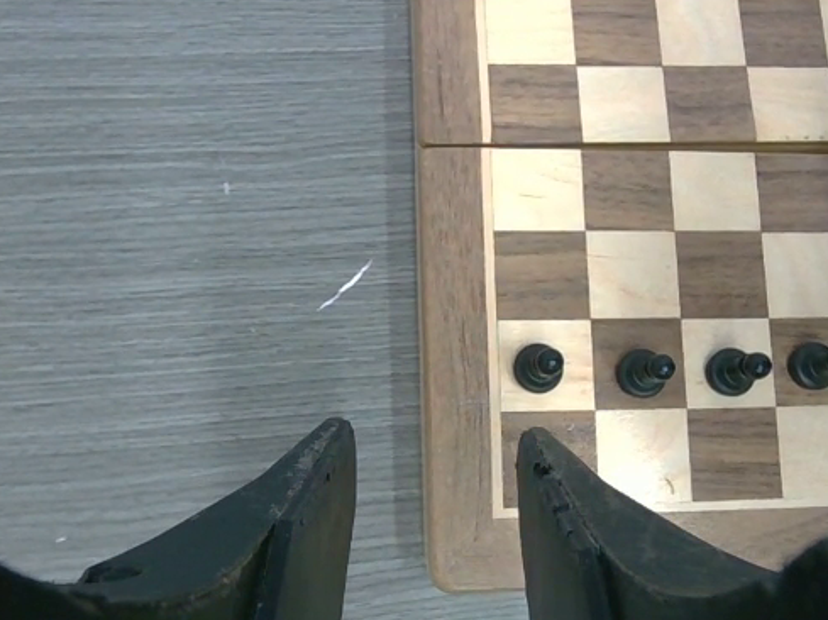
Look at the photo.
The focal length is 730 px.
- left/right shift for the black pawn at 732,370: Right 9 cm
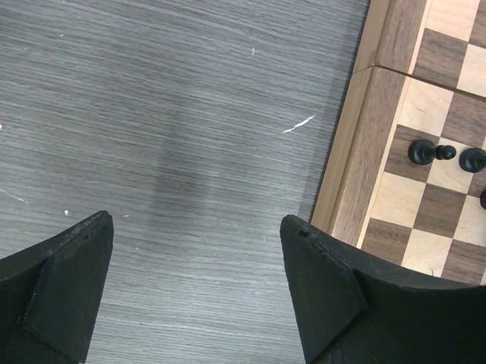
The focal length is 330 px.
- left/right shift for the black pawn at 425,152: Right 14 cm
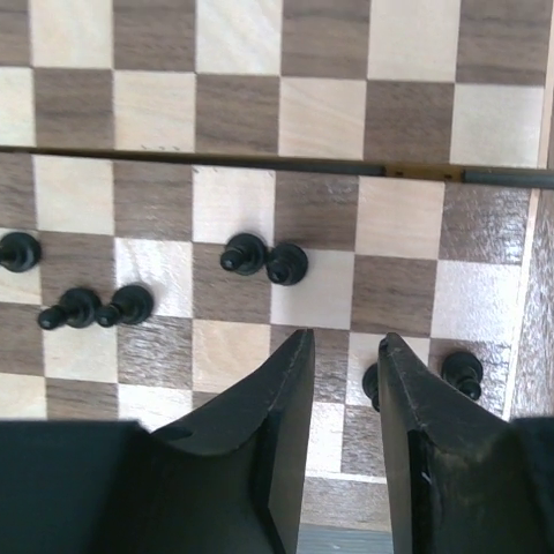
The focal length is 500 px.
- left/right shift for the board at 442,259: Right 4 cm
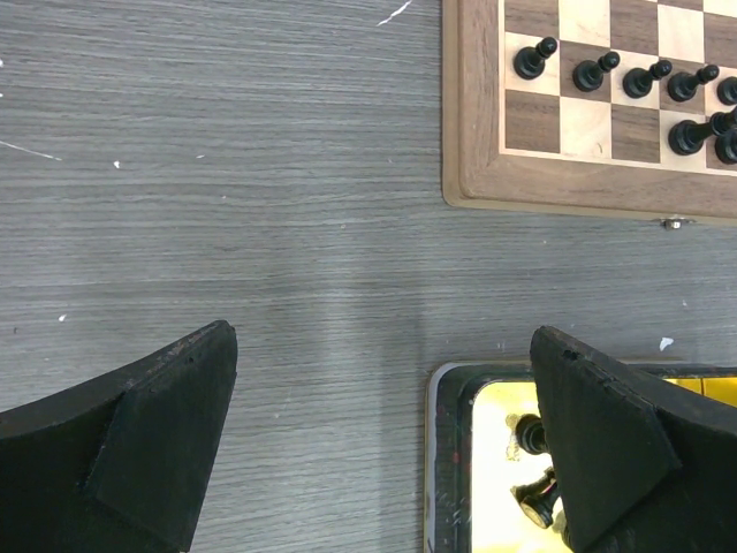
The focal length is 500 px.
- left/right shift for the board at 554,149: Right 9 cm
